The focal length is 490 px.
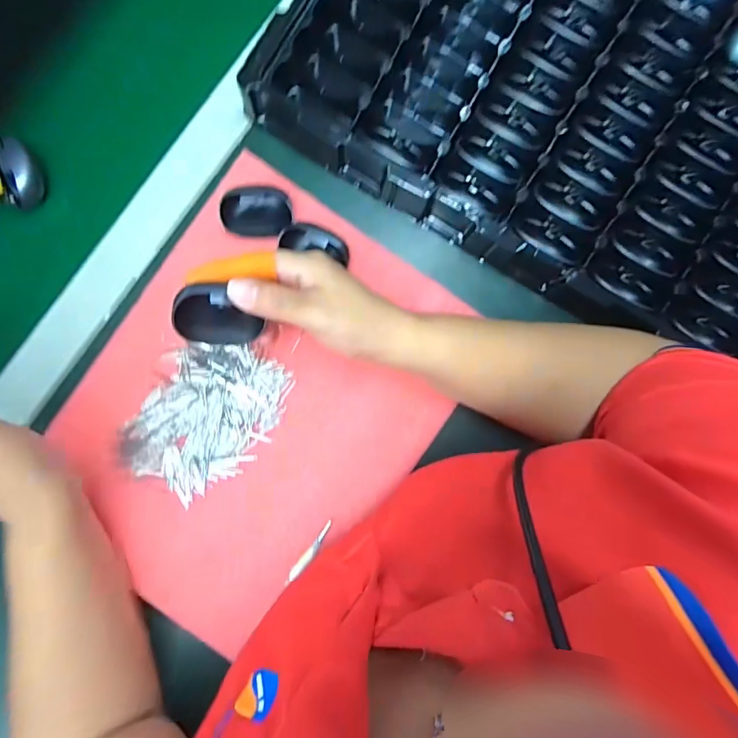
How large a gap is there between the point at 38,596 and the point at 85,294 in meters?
0.232

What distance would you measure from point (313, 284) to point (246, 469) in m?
0.172

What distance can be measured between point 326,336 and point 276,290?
42mm

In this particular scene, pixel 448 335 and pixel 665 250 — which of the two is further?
pixel 665 250

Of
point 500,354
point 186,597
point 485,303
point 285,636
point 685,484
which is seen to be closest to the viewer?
point 685,484

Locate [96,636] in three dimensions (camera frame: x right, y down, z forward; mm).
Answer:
(-196, 193, 353)

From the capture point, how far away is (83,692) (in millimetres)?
342

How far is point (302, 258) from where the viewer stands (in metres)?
0.323

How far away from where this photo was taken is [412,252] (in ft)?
1.394

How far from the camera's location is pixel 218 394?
15.71 inches

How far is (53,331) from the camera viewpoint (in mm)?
410

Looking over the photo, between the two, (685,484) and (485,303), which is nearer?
(685,484)

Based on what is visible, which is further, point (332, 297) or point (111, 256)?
point (111, 256)

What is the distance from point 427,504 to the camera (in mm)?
299

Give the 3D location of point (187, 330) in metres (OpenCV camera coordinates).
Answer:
(-0.115, -0.024, 0.312)

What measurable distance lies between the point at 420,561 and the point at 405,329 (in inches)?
5.63

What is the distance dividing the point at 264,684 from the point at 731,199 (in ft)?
1.572

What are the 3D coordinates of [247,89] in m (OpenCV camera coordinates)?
(-0.094, -0.215, 0.377)

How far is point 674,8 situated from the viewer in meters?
0.392

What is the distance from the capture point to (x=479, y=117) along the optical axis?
1.279 feet

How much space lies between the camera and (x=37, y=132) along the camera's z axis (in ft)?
1.344

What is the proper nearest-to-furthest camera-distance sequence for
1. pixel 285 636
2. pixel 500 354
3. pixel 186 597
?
pixel 285 636
pixel 500 354
pixel 186 597

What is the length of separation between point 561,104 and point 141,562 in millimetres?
493
